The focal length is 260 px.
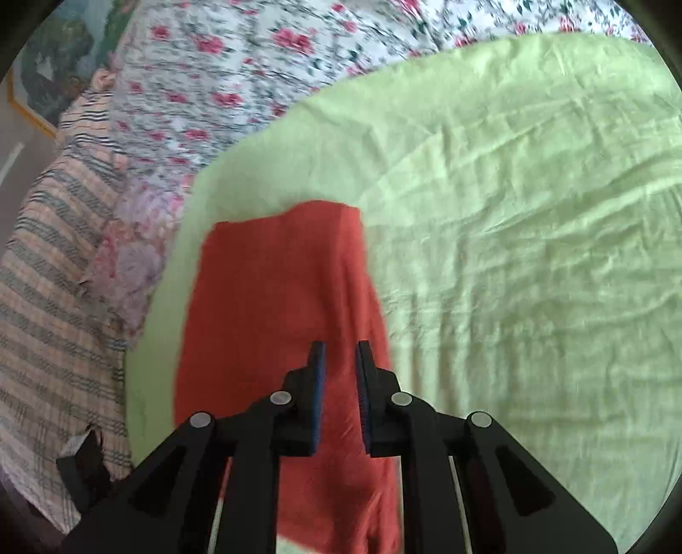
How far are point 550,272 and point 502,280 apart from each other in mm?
34

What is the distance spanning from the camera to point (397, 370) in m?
0.17

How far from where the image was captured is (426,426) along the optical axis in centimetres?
6.5

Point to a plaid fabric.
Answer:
(47,307)

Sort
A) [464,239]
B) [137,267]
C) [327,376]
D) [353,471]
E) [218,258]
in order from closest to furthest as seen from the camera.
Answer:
[353,471] → [327,376] → [464,239] → [218,258] → [137,267]

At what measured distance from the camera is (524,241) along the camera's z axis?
0.14 m

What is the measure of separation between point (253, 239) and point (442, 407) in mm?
227

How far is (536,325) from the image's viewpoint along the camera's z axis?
121 mm

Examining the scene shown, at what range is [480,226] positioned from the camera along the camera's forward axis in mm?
167

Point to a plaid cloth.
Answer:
[51,278]

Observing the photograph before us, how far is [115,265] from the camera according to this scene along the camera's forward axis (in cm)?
44.8

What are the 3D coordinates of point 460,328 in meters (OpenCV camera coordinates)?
(0.078, 0.031, 0.155)

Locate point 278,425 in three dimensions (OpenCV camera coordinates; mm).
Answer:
(-19, 45, 71)

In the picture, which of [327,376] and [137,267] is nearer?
[327,376]

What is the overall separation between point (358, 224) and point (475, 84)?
19.2 cm

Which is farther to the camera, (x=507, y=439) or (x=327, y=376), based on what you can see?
(x=327, y=376)

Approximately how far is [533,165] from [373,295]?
0.16 m

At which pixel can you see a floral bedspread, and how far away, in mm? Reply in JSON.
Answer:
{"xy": [256, 64], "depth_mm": 250}

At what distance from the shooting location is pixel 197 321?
0.826 feet

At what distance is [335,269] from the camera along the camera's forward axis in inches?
6.51

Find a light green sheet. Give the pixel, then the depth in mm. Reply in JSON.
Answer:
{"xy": [510, 255], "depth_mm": 147}
